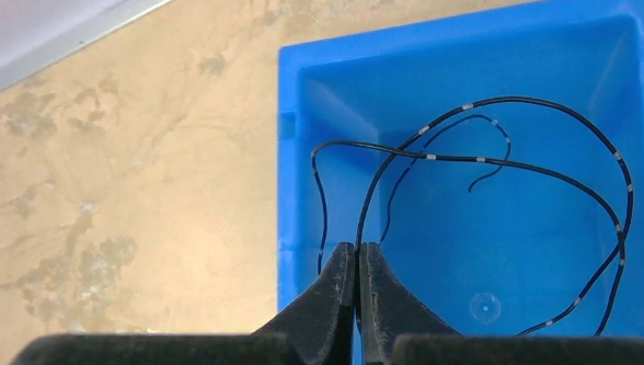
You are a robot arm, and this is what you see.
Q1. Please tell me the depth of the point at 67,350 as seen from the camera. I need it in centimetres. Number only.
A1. 3.5

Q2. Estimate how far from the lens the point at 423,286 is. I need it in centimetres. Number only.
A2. 28.0

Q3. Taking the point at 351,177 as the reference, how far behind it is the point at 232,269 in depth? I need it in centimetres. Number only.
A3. 8.5

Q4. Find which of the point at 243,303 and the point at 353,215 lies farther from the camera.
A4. point at 243,303

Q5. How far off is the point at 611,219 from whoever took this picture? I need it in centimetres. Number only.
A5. 23.4

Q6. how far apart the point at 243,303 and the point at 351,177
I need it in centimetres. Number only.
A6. 13.5

